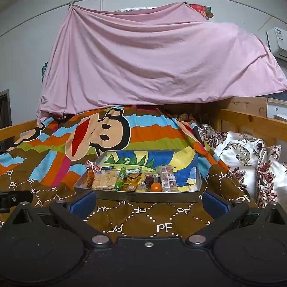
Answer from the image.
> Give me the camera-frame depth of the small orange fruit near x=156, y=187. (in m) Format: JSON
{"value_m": 0.399}
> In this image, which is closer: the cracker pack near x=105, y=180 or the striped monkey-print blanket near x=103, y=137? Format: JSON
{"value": "cracker pack"}
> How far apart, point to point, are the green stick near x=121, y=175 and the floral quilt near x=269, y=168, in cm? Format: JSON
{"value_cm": 39.7}
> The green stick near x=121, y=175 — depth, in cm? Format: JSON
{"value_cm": 48.3}
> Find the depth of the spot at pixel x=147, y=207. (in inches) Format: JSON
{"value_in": 14.6}
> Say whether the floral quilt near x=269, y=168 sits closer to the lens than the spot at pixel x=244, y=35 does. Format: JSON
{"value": true}
